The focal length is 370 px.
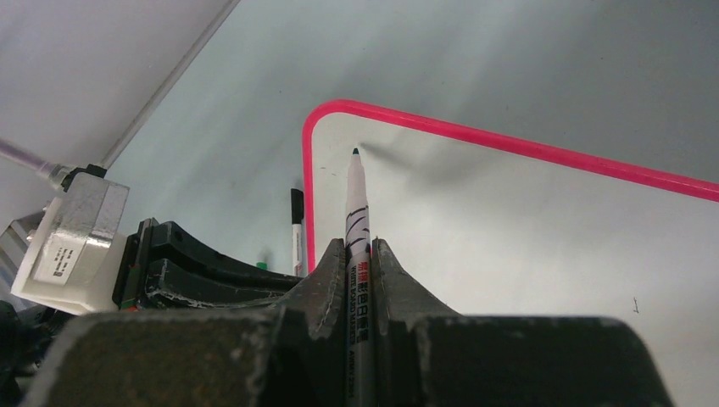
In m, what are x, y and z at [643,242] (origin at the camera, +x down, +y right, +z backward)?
(0.018, 0.132, -0.169)

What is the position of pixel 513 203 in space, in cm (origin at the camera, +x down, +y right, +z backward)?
(-0.1, 7.4, -17.9)

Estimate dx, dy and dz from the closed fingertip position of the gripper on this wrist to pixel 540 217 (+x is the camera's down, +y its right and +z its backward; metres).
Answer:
(-0.011, 0.088, -0.030)

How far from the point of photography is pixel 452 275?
0.23 m

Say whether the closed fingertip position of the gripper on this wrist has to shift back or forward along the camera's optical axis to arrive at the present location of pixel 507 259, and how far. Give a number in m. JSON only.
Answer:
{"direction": "forward", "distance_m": 0.057}

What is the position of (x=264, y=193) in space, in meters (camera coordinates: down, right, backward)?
(-0.014, -0.119, -0.441)

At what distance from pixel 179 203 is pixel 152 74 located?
0.696 feet

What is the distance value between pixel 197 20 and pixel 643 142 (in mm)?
578

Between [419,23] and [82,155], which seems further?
[82,155]

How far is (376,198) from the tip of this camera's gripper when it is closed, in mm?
62

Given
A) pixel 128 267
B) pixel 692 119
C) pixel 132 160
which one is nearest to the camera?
pixel 128 267

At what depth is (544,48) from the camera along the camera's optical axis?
15.90 inches

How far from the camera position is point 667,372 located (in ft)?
0.67

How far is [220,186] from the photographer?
1.494 feet

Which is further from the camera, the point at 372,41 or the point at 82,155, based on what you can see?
the point at 82,155

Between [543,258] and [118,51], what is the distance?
1.812ft

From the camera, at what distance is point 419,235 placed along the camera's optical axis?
0.711 feet

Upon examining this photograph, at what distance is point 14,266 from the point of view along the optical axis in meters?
0.50

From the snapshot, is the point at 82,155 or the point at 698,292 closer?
the point at 698,292

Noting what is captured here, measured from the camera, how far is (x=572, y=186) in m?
0.16

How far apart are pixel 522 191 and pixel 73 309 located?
0.23 meters

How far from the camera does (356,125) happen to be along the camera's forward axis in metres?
0.18

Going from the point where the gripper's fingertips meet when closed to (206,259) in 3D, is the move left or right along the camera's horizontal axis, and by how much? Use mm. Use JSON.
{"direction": "left", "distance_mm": 102}

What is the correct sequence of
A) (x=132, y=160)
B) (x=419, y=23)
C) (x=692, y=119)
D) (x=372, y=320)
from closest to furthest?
(x=372, y=320), (x=692, y=119), (x=419, y=23), (x=132, y=160)

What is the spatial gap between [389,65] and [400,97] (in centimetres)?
4.6

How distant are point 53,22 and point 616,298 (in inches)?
23.00

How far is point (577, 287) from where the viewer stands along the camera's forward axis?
0.20 metres
